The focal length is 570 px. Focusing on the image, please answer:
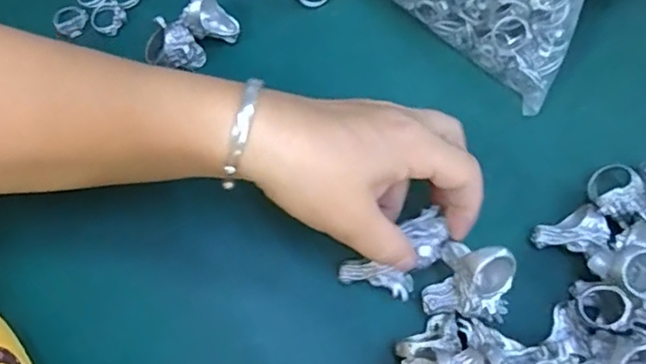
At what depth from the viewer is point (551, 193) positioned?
1.158ft

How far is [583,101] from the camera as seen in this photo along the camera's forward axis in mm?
379

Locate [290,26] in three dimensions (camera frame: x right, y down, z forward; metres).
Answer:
(-0.023, -0.103, 0.386)

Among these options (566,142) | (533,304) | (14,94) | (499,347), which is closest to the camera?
(14,94)

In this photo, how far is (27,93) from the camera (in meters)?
0.254

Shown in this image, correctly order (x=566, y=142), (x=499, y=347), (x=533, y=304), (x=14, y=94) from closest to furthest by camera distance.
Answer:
(x=14, y=94) < (x=499, y=347) < (x=533, y=304) < (x=566, y=142)

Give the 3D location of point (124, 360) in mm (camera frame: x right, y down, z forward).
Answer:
(-111, 99, 303)

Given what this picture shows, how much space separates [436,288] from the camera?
0.306 metres

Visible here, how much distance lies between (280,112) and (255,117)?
0.039 feet

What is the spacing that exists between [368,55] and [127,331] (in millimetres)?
231

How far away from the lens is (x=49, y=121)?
0.254 meters

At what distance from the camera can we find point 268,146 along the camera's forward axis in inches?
9.82

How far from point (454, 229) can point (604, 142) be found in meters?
0.132

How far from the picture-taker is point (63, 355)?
11.90 inches

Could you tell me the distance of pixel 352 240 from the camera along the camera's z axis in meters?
0.273

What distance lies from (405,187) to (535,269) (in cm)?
8.8

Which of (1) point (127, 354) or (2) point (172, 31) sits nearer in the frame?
(1) point (127, 354)

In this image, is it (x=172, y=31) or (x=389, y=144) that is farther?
(x=172, y=31)

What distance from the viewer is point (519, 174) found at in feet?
1.172

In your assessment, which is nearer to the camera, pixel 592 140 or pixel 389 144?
pixel 389 144

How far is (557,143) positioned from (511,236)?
0.070m

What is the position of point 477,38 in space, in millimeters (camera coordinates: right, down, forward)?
(92, -87, 364)

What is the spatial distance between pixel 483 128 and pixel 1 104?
10.65 inches
